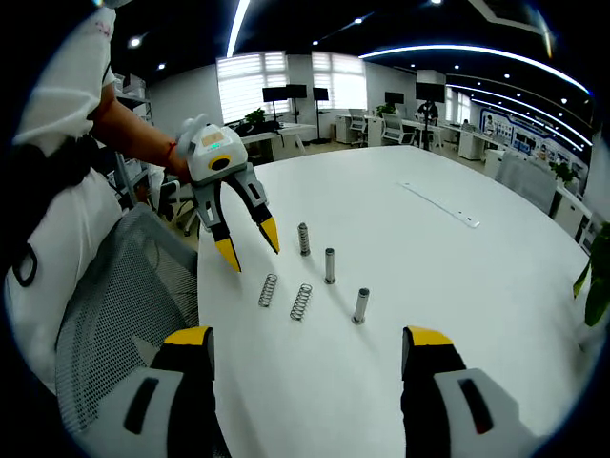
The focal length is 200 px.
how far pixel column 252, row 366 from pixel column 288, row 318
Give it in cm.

I get 8.2 cm.

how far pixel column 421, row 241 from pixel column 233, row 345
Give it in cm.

I get 36.4 cm.

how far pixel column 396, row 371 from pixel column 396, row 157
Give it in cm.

I get 90.5 cm.

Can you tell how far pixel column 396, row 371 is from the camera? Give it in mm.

Depth: 173 mm.

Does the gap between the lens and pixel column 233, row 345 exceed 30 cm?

Nope.

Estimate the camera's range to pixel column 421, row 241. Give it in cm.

Maybe 34.7 cm.

